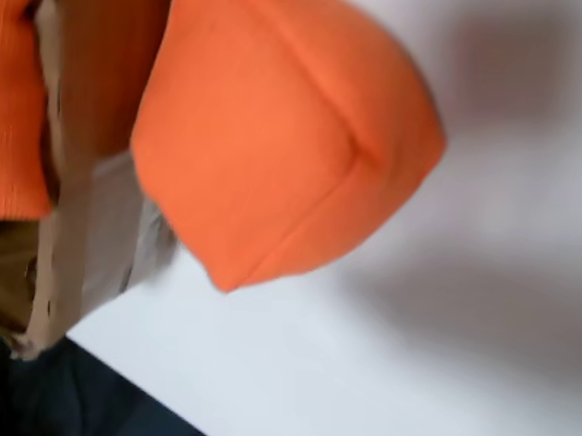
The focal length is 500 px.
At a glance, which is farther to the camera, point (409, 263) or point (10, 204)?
point (409, 263)

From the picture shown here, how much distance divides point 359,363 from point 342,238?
7.8 cm

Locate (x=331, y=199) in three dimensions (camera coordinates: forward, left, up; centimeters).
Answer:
(8.8, -0.7, 0.3)

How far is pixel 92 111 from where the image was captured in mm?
106

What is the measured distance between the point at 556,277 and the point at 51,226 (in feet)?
0.392

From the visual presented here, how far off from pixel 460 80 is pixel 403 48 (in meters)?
0.014

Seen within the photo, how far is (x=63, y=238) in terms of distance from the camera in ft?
0.393

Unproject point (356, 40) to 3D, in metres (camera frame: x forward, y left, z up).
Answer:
(0.098, -0.012, 0.033)

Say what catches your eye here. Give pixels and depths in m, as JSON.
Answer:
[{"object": "bean bag", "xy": [282, 121], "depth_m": 0.087}, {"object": "cardboard box", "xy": [101, 123], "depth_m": 0.110}]

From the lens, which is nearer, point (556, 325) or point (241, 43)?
point (241, 43)

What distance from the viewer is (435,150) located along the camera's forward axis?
0.115 metres

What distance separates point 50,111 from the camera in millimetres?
98

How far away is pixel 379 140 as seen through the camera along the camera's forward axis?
0.289 ft

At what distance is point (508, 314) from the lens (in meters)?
0.133

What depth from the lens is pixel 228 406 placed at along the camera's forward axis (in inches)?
8.15

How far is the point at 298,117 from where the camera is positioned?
3.39 inches

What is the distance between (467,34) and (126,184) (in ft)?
0.282
